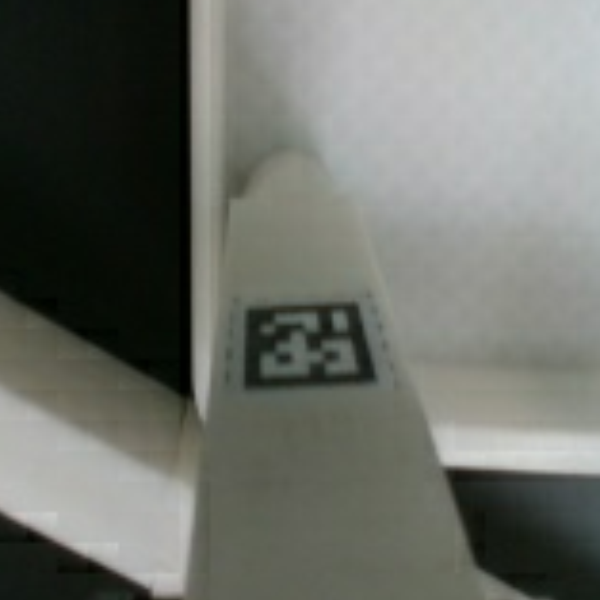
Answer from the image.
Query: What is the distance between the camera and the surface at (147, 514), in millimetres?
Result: 159
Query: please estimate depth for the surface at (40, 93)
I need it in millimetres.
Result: 167
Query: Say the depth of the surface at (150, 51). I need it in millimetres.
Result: 166
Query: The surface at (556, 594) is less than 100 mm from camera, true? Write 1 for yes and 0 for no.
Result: 0
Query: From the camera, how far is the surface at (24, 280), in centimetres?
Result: 17.6
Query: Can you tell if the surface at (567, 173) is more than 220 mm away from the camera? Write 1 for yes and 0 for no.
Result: 0
